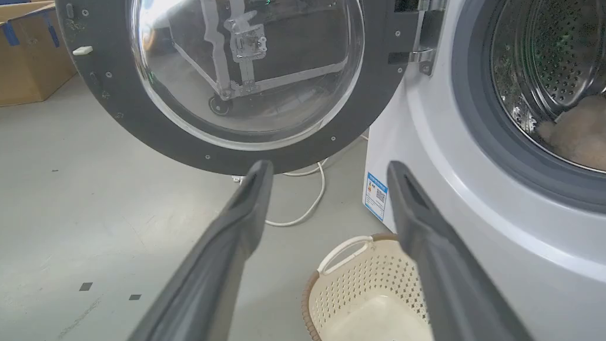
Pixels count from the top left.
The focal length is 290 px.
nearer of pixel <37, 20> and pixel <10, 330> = Pixel <10, 330>.
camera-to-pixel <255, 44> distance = 340mm.
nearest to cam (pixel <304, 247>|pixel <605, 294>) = Pixel <605, 294>.
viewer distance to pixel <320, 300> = 503mm.
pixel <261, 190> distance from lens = 95mm.
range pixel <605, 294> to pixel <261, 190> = 449mm.
